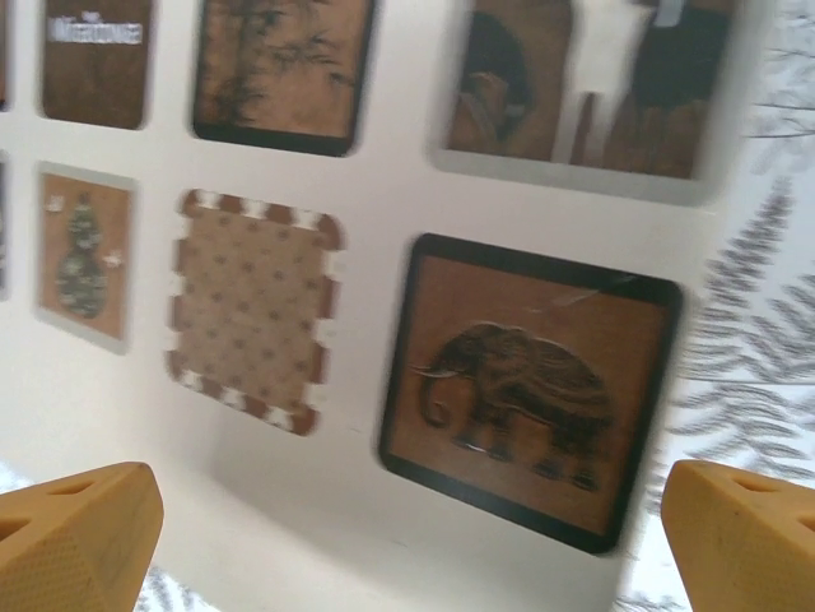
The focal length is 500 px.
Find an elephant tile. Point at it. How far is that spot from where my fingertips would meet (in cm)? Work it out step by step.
Where the fingertips would meet: pixel (411, 488), depth ~ 9.4 cm
Elephant tile: pixel (530, 357), depth ~ 7.0 cm
Forward = object depth - fingertip depth = 7.0 - 9.4 = -2.4 cm
Right of the fingertips ~ 1.6 cm
Down from the fingertips ~ -2.7 cm
Total distance = sqrt(forward**2 + right**2 + down**2) = sqrt((-2.4)**2 + 1.6**2 + (-2.7)**2) = 4.0 cm
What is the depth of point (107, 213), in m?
0.11
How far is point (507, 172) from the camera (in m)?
0.07
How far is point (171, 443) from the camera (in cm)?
10.7
